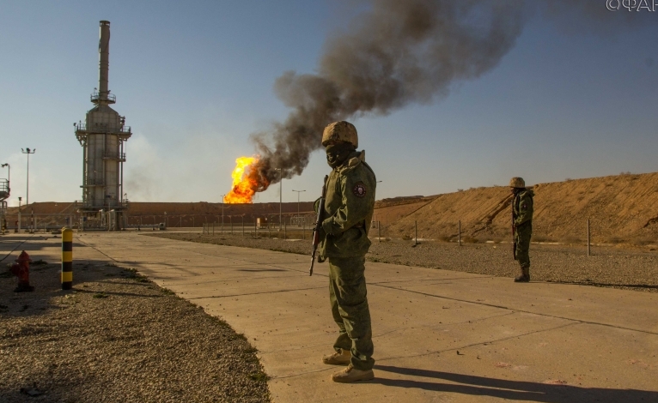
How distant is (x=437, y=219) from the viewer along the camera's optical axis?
43431mm

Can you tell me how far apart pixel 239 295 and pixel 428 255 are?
9708 mm

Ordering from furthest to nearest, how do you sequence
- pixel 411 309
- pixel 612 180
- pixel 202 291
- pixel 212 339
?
pixel 612 180
pixel 202 291
pixel 411 309
pixel 212 339

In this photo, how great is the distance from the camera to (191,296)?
7965 mm

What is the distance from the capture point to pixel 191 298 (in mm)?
7711

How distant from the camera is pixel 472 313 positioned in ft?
20.7

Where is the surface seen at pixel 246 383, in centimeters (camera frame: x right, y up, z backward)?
(-61, -136, -380)

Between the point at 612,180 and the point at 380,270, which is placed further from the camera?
the point at 612,180

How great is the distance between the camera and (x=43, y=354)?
4538mm

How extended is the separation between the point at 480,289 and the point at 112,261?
1070cm

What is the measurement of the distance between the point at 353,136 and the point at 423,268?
27.2 ft

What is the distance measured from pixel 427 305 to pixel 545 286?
301cm

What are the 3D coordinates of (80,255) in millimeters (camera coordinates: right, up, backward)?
(-8698, -1879, -17806)

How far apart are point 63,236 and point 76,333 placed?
3820 mm

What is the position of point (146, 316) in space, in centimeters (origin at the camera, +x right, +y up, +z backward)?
(-224, -142, -625)

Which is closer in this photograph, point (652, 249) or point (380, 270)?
point (380, 270)

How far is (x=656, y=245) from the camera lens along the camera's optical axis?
2090cm

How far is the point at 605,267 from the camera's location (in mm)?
12031

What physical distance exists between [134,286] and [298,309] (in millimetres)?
3760

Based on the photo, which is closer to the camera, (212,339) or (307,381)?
(307,381)

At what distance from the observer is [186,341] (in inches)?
197

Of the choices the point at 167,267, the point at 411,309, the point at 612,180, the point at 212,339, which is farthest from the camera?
the point at 612,180

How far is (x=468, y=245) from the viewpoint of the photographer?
2243 cm
